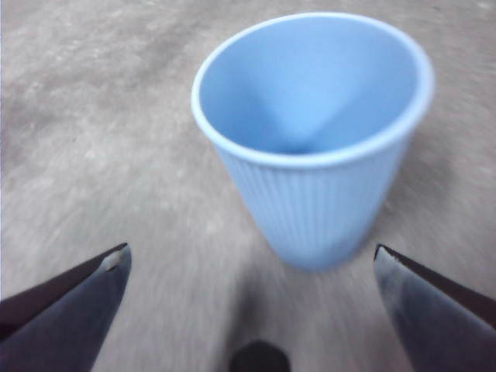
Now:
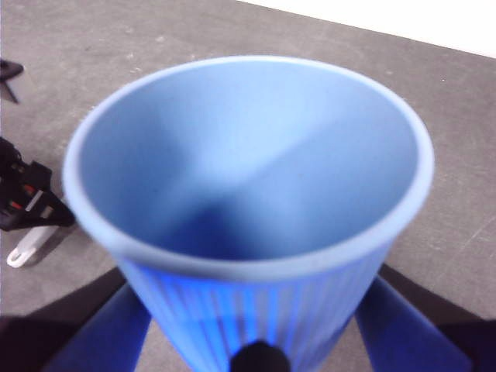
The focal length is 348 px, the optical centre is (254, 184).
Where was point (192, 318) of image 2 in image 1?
moved
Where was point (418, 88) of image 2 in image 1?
out of view
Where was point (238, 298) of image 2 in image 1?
moved
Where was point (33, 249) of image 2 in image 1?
out of view
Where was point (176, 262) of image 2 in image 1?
moved
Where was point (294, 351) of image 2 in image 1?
moved
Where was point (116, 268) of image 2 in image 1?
on the gripper
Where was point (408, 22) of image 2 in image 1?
out of view
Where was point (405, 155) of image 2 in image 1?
moved
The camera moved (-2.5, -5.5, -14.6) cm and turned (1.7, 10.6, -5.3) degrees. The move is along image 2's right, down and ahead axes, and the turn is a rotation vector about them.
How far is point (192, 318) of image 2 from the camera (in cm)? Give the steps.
In image 1: it moved, so can't triangulate
Estimated depth ≈ 6.8 cm
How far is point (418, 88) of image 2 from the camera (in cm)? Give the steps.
In image 1: out of view, so can't triangulate
Estimated depth ≈ 55.6 cm
